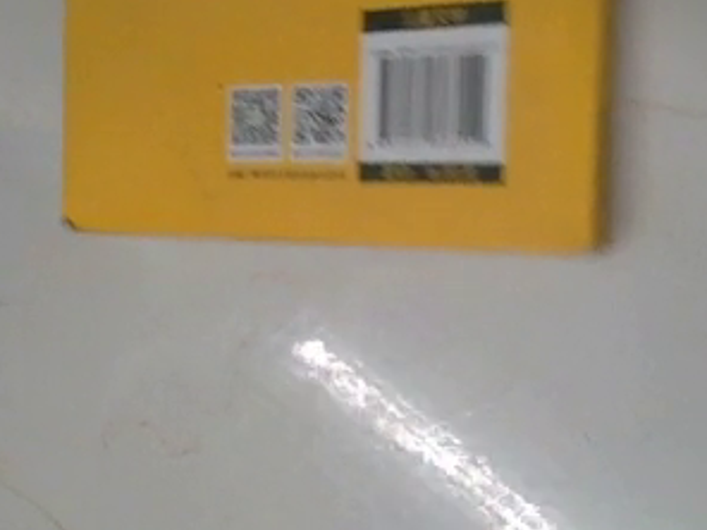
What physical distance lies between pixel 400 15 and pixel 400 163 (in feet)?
0.110

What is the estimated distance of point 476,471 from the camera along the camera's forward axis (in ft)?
0.733

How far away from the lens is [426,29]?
0.209 m

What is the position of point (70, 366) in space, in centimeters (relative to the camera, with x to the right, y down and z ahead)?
(-8.7, 3.1, 28.4)

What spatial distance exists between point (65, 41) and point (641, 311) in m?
0.170

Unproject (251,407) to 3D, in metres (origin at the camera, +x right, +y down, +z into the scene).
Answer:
(-0.027, 0.038, 0.253)

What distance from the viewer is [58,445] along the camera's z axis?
0.951 ft

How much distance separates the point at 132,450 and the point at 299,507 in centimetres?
5.8

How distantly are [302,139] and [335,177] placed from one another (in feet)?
0.040

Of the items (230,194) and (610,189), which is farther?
(230,194)

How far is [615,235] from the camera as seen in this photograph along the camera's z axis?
0.204 metres

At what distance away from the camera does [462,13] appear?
8.09 inches

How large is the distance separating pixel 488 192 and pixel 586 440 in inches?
2.34

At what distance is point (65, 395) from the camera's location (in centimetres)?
28.6

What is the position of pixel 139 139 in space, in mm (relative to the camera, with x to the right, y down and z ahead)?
(-58, -34, 254)

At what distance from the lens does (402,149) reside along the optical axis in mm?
214

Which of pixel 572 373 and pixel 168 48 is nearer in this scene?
pixel 572 373

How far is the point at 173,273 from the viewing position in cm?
26.2

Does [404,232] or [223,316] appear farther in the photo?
[223,316]

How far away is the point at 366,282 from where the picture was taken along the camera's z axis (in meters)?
0.234

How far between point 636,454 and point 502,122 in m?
0.078
